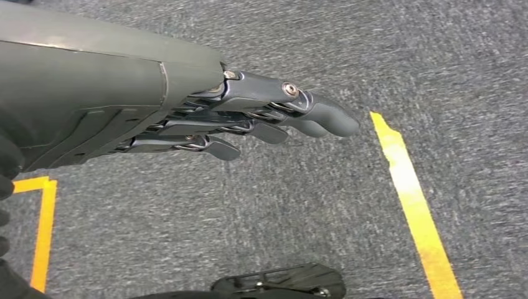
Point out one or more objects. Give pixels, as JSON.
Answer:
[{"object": "carpet", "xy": [299, 206]}]

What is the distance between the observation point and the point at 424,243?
295mm

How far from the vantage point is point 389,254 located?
299 mm

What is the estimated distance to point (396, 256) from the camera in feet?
0.977
